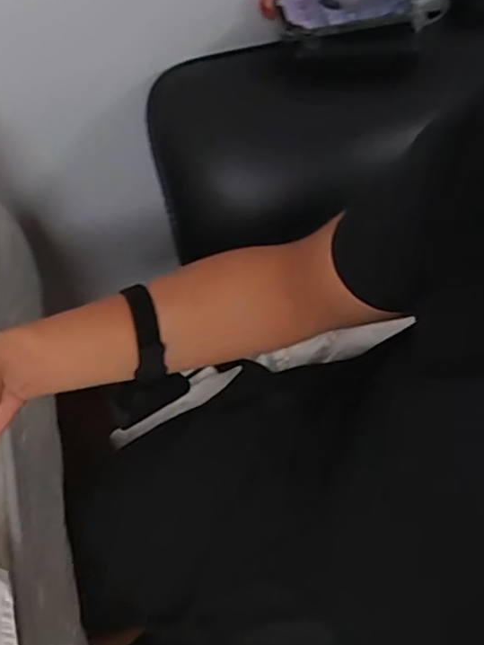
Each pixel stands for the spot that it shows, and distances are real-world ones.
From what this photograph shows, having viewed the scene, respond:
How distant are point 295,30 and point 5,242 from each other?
0.423 m

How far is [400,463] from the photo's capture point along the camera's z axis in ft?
1.694

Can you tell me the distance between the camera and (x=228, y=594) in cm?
53.4

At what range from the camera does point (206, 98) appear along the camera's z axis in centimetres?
67.7

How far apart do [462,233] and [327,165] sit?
0.197 meters

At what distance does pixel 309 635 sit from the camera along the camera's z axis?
19.35 inches

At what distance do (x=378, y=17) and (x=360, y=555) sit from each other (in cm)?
55.7

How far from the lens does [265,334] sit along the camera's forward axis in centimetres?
48.0

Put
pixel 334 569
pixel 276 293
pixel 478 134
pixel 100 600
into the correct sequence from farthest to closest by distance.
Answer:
pixel 478 134 → pixel 100 600 → pixel 334 569 → pixel 276 293

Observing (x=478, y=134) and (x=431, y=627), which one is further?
(x=478, y=134)

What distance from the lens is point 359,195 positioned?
74.7cm

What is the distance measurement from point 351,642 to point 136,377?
28.3 cm

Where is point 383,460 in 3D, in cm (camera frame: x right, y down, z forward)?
(12.8, 12.4, 51.8)

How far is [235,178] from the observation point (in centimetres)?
71.8

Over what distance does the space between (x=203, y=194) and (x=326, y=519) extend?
0.409 meters

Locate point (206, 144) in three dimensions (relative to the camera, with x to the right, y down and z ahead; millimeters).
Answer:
(-44, -222, 688)

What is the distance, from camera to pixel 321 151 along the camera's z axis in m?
0.721

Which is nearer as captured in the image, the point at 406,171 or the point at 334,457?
the point at 334,457

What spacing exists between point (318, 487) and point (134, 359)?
0.678 ft

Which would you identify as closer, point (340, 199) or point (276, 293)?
point (276, 293)

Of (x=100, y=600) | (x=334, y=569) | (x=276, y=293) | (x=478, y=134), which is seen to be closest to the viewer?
(x=276, y=293)

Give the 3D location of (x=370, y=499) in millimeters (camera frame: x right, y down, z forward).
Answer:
(115, 158, 515)

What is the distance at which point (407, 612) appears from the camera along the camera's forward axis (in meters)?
0.487
